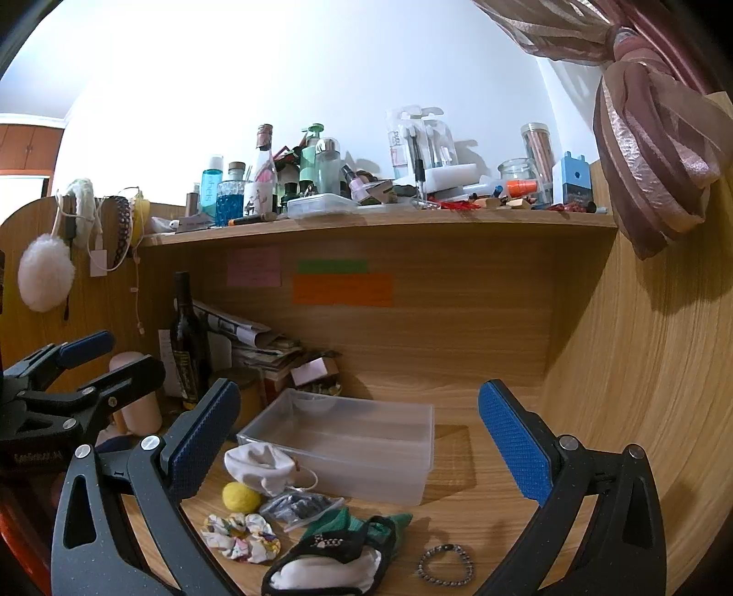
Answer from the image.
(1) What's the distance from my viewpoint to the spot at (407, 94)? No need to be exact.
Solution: 18 in
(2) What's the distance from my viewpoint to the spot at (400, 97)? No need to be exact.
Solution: 18 in
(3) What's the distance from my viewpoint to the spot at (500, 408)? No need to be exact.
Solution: 3 in
